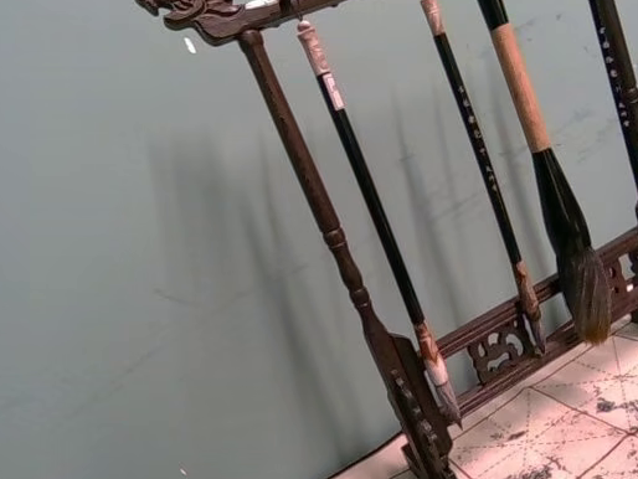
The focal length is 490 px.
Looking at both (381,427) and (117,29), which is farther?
(381,427)

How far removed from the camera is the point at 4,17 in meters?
0.332

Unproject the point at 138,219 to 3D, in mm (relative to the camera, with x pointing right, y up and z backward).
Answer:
(-132, 15, -367)

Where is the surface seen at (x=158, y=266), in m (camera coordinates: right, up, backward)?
(-0.120, -0.020, -0.374)

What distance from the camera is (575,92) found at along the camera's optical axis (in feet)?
1.454

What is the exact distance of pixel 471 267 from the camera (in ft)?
1.426

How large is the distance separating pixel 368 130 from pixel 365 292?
0.554 feet

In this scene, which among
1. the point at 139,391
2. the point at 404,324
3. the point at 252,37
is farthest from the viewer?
the point at 404,324

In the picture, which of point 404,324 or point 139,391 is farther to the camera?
point 404,324

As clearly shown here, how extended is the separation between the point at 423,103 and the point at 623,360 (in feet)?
0.832

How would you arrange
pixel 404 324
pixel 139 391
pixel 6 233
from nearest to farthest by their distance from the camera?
pixel 6 233, pixel 139 391, pixel 404 324

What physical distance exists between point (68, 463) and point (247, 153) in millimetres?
272

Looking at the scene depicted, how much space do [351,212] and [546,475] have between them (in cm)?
23.5

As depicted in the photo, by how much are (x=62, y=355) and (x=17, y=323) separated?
0.037m

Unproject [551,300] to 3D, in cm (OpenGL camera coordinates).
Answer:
(17.1, -4.5, -34.7)

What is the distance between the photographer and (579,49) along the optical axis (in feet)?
1.439

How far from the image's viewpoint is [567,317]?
343 millimetres

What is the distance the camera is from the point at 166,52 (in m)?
0.359

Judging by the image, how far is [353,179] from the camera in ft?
1.322

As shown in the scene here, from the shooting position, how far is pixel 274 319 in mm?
402

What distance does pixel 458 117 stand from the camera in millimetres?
416

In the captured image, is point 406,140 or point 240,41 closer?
point 240,41

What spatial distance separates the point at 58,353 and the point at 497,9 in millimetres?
380
